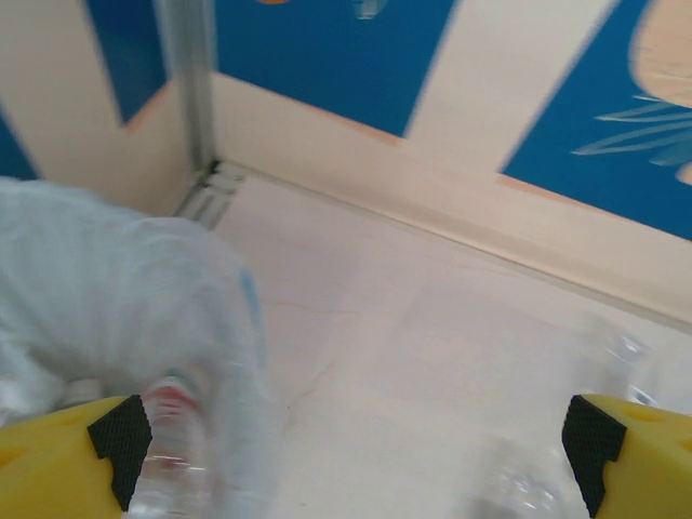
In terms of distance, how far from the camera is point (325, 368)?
0.479 metres

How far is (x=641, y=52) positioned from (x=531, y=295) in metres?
0.318

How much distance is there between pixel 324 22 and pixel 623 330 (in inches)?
21.89

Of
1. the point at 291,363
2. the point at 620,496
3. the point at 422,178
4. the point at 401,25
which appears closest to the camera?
the point at 620,496

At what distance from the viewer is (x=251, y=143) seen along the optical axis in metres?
0.602

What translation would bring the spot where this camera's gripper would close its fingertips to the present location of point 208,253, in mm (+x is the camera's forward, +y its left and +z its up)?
(134, 76, 38)

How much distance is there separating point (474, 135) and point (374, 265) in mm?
203

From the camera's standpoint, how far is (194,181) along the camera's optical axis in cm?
61.6

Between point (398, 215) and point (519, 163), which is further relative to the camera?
point (398, 215)

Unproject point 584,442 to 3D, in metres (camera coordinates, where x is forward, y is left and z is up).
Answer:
(0.086, -0.049, -0.037)

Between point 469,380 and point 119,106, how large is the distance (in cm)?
48.6

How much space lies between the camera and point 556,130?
461 mm

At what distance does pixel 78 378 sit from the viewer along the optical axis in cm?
31.6

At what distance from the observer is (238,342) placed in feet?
0.630

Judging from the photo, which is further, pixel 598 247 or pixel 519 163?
pixel 598 247

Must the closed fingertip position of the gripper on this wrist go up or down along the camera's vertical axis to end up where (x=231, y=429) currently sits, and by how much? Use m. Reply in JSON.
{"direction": "down", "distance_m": 0.037}

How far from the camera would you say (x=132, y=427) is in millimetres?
90

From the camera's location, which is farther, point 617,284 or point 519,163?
point 617,284

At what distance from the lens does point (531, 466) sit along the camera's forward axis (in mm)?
461

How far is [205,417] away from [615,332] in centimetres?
56.5

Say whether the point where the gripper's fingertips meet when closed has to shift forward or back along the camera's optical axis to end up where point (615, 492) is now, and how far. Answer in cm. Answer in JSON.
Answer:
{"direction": "back", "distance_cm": 1.7}

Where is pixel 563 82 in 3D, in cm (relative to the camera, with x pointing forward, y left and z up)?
(42.0, -21.7, 17.6)

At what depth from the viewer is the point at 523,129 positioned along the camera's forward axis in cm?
47.1

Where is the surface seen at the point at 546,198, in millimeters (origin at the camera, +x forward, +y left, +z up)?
(535, -253, 77)

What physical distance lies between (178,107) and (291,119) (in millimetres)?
143

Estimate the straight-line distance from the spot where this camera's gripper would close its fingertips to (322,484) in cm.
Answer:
37.2

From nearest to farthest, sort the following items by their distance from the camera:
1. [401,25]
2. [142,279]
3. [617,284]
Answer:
[142,279] → [401,25] → [617,284]
